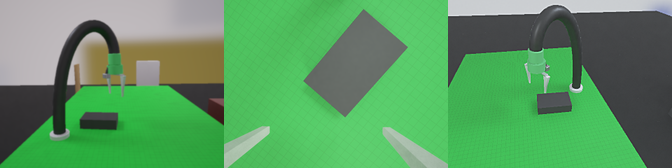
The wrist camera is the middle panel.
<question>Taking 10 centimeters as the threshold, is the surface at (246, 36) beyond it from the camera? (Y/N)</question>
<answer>Y.</answer>
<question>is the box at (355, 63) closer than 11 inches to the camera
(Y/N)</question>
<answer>Y.</answer>
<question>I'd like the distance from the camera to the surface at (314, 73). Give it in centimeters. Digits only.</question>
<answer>20.4</answer>
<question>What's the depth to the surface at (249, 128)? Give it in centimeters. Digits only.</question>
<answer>27.0</answer>
